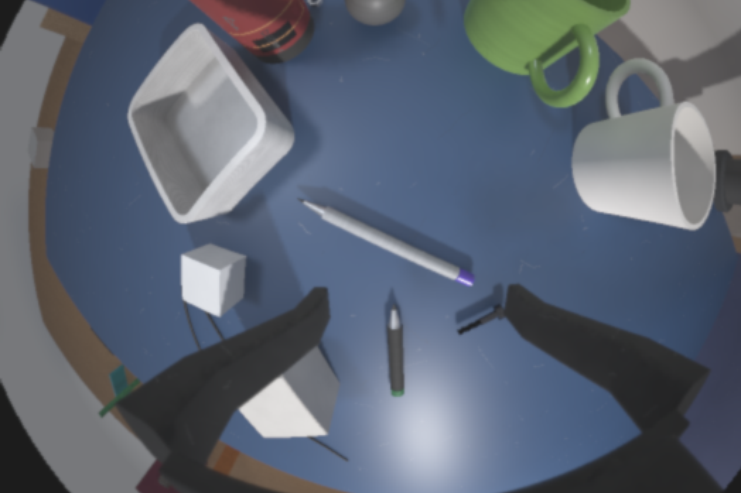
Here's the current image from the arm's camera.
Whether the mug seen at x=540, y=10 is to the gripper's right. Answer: yep
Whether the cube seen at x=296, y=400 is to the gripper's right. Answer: nope
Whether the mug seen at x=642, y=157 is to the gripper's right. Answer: yep
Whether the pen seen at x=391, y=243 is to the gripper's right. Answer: nope
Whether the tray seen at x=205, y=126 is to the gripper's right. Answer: nope
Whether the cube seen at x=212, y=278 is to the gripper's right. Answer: nope
